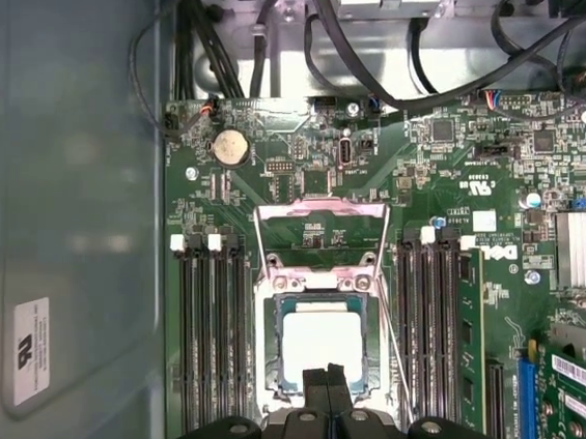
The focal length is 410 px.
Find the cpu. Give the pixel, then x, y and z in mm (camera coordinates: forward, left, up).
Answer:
(324, 343), at (226, -17, -68)

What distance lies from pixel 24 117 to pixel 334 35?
0.122 m

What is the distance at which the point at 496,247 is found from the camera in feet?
0.762

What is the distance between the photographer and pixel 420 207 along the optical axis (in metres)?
0.235

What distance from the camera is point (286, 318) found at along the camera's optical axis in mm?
228

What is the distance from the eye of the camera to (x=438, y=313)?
0.229m

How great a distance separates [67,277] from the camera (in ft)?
0.494

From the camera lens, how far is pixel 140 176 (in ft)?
0.709

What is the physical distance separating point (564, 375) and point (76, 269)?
0.727 feet

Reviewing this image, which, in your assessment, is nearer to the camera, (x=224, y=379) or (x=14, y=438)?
(x=14, y=438)

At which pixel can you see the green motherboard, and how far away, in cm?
[283, 163], 23.9 cm

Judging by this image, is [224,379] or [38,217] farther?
[224,379]

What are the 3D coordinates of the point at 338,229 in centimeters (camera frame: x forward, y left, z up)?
(23.7, -2.6, -0.6)

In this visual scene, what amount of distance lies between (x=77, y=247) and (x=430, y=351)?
18.7 cm

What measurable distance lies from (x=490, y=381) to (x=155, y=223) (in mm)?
206

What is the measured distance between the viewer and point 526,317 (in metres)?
0.230

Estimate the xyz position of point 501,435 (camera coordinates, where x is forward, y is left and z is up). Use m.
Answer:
(0.226, -0.117, -0.121)

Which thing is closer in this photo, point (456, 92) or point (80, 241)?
point (80, 241)

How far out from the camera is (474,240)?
0.233 m
